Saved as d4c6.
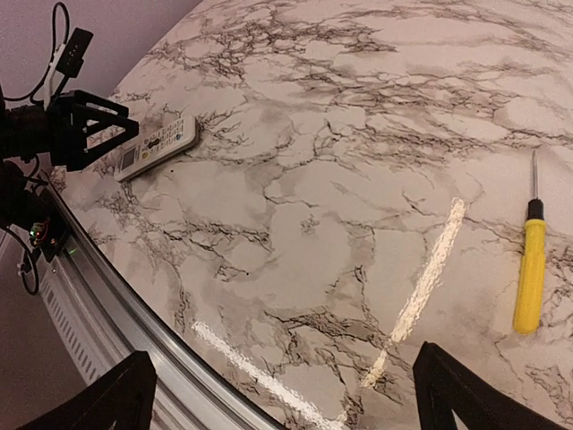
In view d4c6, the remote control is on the left.
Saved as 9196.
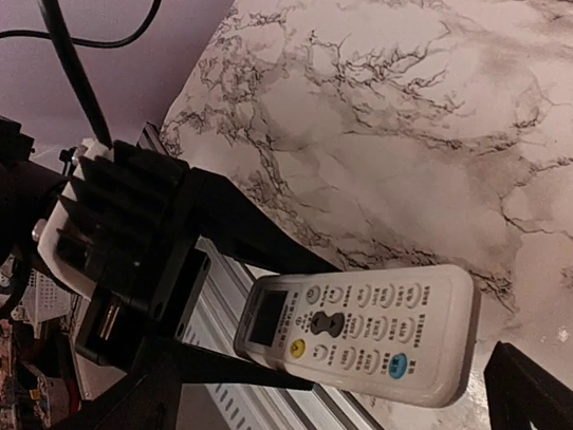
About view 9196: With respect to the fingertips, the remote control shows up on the right side of the frame.
